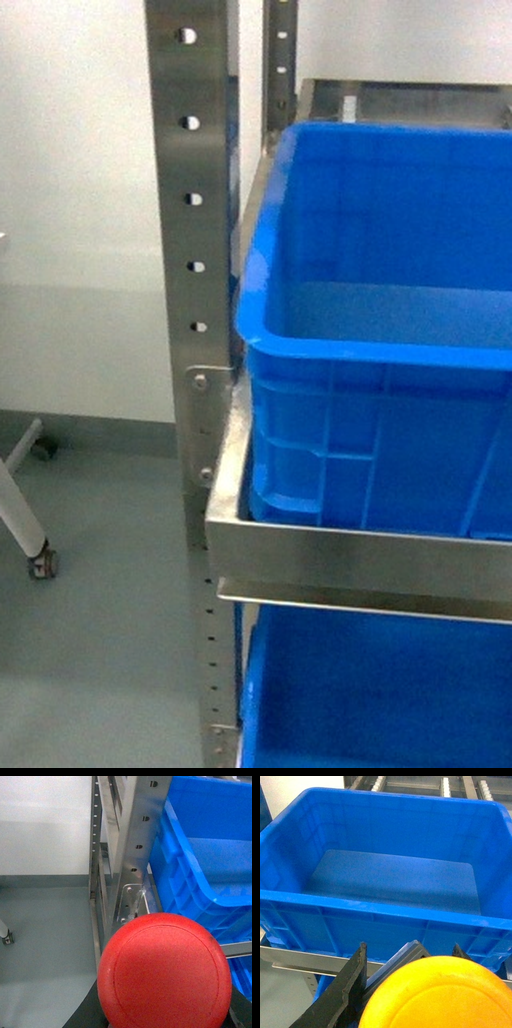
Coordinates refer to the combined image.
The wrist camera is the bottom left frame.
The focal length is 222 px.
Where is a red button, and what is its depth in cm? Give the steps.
Position in the image: (163, 974)
Opposite edges: (98, 970), (229, 970)
Apparent size = 229 - 98 = 131 px
Real size ≈ 3.7 cm
Depth = focal length · real size / apparent size = 222 · 3.7 / 131 = 6.3 cm
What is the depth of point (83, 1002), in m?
0.07
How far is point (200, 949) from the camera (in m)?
0.06
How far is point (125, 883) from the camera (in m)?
0.42
